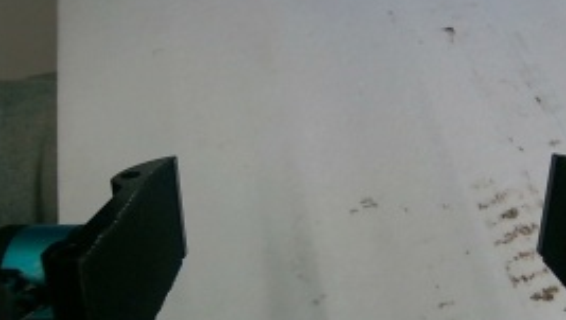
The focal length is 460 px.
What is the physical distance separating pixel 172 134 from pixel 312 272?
11.3 cm

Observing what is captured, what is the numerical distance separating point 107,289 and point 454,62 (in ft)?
0.924

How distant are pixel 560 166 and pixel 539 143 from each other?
208 millimetres

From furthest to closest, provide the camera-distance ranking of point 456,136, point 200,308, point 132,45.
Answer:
point 132,45, point 456,136, point 200,308

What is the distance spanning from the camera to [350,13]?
1.038 feet

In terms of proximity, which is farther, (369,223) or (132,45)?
(132,45)

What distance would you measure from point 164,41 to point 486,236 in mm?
230

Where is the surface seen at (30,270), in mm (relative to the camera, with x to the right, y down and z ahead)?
(-38, 17, 72)

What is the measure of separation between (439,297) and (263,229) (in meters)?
0.097

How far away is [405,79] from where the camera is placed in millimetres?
292

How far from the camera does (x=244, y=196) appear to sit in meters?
0.256

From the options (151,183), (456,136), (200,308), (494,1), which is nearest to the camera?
(151,183)

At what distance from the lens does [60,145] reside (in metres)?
0.269

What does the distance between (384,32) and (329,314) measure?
0.617 feet

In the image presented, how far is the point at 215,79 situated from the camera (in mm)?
290

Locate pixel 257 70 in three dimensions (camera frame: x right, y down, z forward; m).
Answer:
(-0.016, -0.057, 0.294)

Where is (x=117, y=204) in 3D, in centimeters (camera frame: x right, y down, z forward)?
(-2.7, 0.7, 7.9)

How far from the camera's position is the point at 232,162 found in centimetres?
26.5

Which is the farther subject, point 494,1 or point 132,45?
point 494,1

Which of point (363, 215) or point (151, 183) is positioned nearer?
point (151, 183)

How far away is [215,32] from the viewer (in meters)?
0.307

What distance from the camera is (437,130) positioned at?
0.276m

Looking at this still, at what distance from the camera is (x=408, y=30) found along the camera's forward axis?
0.311 m
